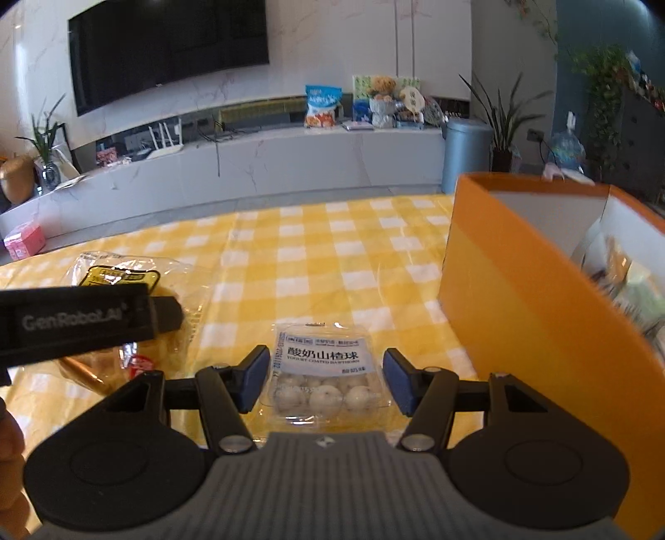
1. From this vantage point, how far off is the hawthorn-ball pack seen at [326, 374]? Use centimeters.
12.3 centimeters
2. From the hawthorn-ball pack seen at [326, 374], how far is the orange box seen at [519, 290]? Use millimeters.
110 millimeters
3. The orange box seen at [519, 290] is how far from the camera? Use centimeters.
14.6 centimeters
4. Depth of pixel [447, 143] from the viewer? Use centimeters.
133.1 centimeters
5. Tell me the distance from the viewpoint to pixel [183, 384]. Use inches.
3.3 inches
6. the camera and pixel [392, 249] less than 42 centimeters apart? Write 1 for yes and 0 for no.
1
